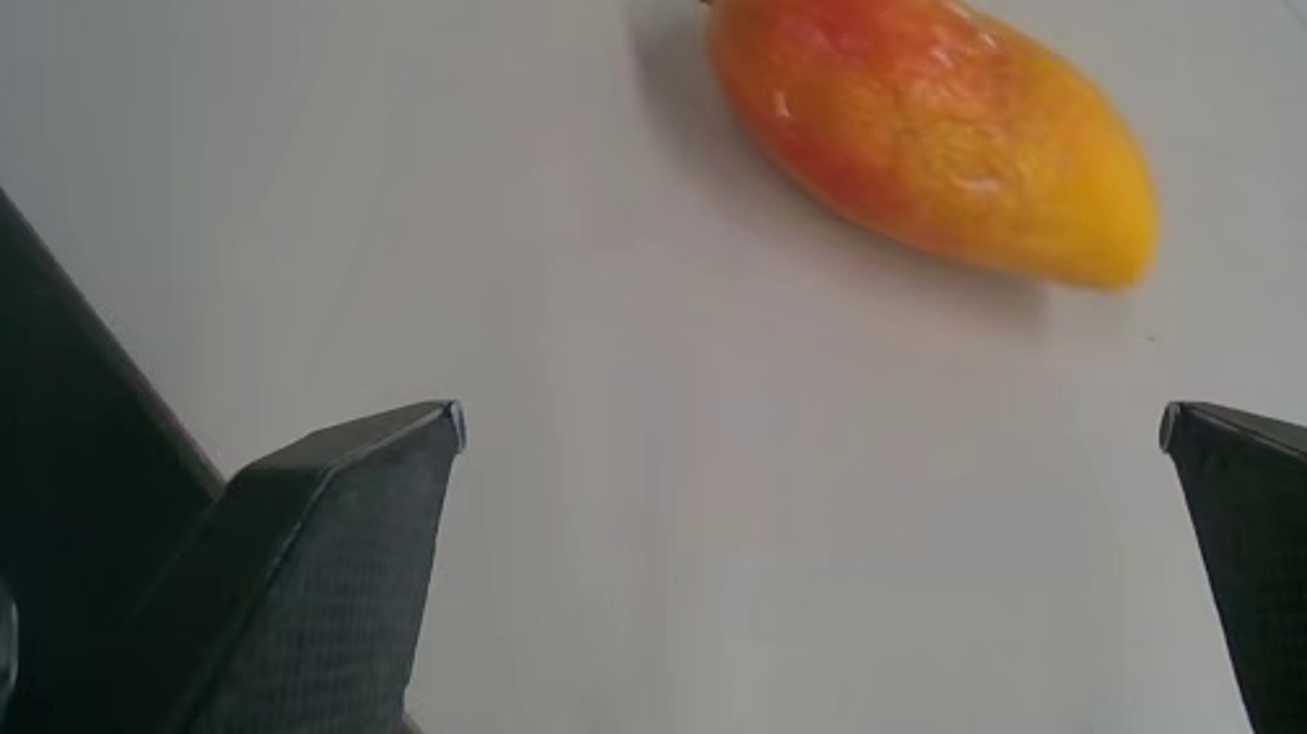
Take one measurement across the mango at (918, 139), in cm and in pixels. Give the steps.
Real size ≈ 5.9 cm
Edge pixels: (867, 229), (990, 15)
Apparent size = √((990 - 867)² + (229 - 15)²) = 247 px
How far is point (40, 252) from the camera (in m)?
0.185
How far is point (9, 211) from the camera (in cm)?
18.6
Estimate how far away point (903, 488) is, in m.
0.238
